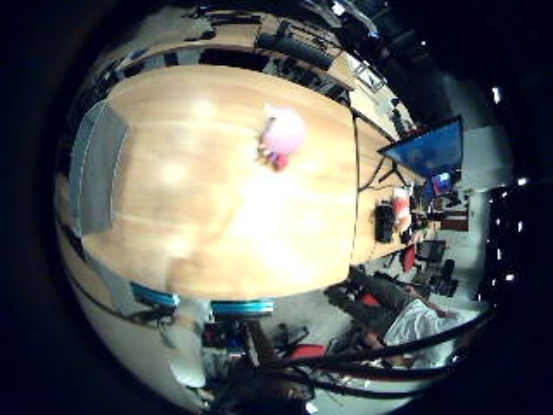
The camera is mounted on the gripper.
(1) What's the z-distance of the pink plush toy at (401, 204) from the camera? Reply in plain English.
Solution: Roughly 571 millimeters from the viewpoint.
